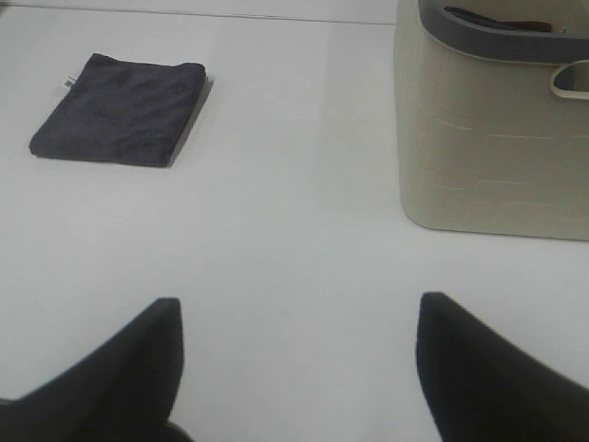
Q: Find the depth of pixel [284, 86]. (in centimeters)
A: Close to 59.1 cm.
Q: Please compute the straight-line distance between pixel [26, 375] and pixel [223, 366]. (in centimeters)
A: They're about 14.8 cm apart.
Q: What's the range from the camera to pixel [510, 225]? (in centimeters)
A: It's 42.8 cm away.
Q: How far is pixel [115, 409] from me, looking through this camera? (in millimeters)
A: Its depth is about 79 mm.
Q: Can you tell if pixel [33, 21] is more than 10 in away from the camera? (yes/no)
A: Yes.
